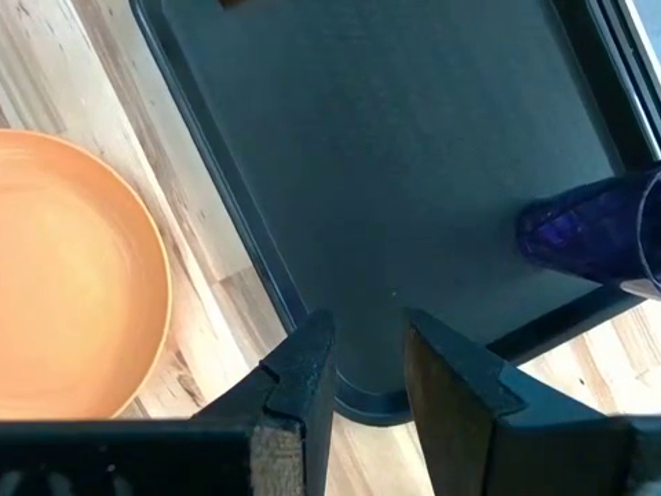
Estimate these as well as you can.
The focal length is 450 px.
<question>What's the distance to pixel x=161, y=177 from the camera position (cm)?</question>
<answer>Approximately 37.5 cm</answer>
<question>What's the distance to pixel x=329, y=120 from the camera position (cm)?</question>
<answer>Approximately 38.3 cm</answer>
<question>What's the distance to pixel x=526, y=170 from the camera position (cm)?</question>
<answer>Approximately 39.8 cm</answer>
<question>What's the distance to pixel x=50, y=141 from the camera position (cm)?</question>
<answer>Approximately 33.6 cm</answer>
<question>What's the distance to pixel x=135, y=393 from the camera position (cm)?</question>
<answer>Approximately 34.1 cm</answer>
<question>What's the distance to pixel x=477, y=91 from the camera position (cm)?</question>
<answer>Approximately 39.3 cm</answer>
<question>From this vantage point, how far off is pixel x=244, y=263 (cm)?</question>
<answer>Approximately 38.1 cm</answer>
